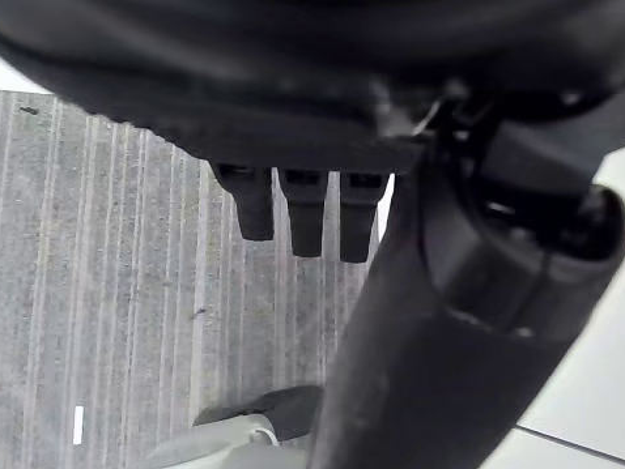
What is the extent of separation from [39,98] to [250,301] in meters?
0.451

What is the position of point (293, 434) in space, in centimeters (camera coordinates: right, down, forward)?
(-2.6, 28.5, 56.2)

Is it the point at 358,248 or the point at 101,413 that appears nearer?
the point at 358,248

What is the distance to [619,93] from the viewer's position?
47 millimetres

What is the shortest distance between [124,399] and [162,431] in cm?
7.1

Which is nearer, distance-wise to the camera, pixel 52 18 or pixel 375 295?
pixel 52 18

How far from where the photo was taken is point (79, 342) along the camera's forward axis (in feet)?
2.010

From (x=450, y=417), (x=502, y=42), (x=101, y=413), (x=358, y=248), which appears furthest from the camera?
(x=101, y=413)

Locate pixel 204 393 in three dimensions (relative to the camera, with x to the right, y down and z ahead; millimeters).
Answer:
(-156, 234, 597)

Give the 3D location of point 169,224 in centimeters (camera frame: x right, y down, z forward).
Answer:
(-21.8, -1.5, 65.5)

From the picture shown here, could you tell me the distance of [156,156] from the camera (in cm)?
67.8

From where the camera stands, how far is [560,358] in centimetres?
5.9

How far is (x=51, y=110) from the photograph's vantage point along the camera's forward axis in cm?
68.6

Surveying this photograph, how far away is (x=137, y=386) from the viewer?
60.0 centimetres

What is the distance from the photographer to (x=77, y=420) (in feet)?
1.932

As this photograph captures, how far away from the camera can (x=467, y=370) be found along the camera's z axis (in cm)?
5.9

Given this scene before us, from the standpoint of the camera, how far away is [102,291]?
2.065ft

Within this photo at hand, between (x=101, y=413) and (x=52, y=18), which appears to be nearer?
(x=52, y=18)

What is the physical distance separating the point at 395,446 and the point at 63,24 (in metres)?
0.080

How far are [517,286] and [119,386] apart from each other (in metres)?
0.661

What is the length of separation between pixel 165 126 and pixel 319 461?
7.6 centimetres

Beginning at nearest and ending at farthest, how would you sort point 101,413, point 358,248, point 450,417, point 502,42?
point 502,42, point 450,417, point 358,248, point 101,413

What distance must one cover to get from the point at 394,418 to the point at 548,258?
0.132 ft
